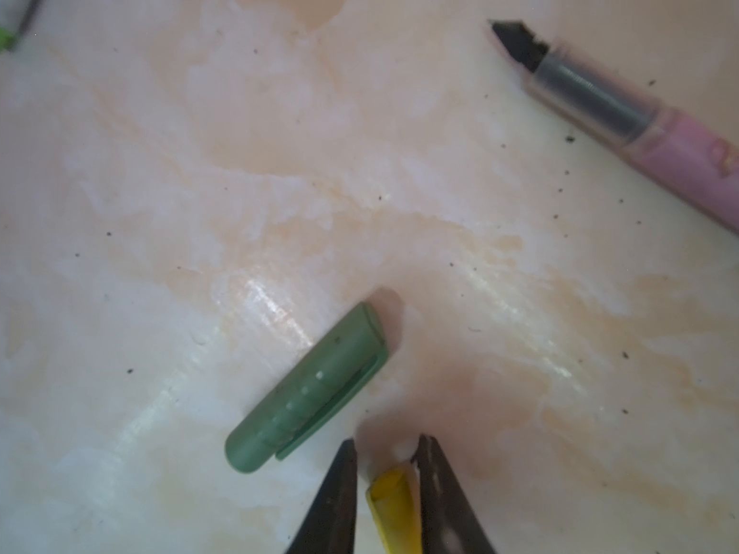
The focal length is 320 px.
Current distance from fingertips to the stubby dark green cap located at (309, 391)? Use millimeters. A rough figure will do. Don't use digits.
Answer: thirty millimetres
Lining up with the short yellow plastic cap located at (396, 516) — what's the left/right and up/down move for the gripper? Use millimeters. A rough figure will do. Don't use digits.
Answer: right three millimetres; down eleven millimetres
